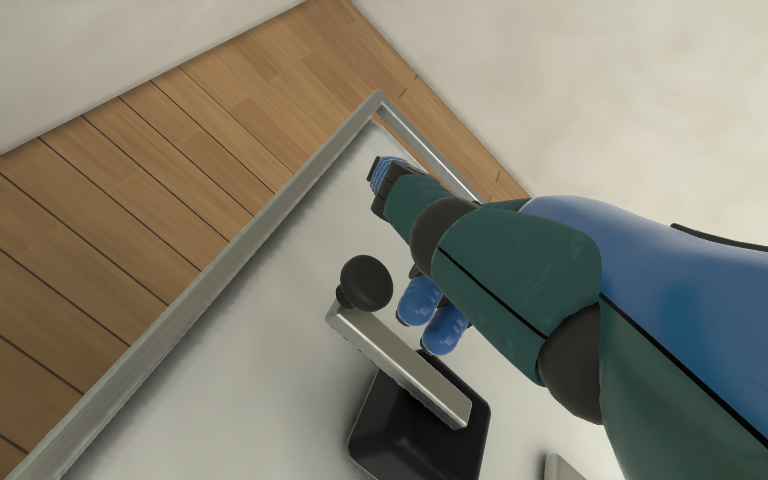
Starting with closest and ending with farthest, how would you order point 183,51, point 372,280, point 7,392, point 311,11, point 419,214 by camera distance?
point 419,214 → point 372,280 → point 7,392 → point 183,51 → point 311,11

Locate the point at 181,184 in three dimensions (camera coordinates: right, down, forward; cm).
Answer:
(-57.0, -15.6, 133.3)

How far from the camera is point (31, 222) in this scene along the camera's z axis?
104.9cm

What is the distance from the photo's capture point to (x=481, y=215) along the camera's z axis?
0.348ft

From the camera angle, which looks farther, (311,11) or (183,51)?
(311,11)

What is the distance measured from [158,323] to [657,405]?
0.223 m

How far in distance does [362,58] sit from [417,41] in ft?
1.215

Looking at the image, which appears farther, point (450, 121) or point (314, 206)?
point (450, 121)

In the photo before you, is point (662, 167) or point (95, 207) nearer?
point (95, 207)

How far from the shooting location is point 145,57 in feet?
4.218

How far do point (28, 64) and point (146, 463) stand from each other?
996mm

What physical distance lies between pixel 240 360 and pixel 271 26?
1944 millimetres

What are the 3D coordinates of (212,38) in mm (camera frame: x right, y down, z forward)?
(-574, -674, 1584)

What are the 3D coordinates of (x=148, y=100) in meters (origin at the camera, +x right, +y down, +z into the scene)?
(-0.691, -0.409, 1.388)

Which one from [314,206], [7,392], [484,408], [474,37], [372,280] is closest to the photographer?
[372,280]

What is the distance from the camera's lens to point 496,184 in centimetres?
256.6

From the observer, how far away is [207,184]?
138.8 cm

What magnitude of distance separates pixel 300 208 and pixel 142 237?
101.0 cm

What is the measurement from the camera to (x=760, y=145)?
2.209 metres

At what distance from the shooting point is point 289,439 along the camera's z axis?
0.853 ft

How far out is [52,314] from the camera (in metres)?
0.997

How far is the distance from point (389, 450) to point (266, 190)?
4.442 feet

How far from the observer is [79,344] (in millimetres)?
1003
